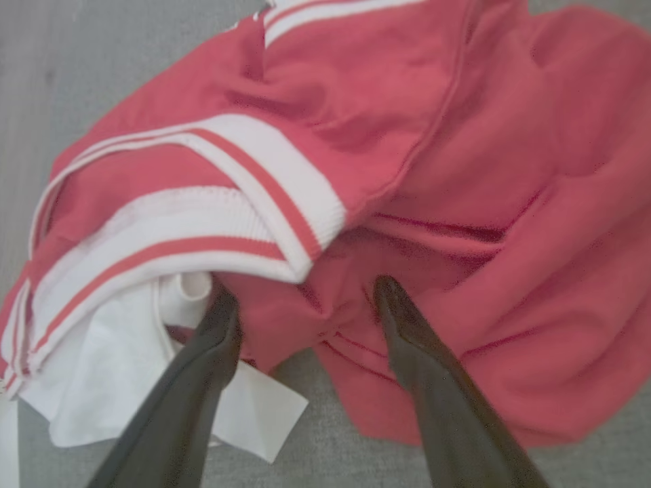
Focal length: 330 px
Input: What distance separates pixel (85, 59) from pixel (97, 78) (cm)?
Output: ~2.4 centimeters
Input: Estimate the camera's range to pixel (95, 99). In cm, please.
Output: ~19.3 centimeters
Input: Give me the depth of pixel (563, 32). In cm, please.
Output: ~10.9 centimeters
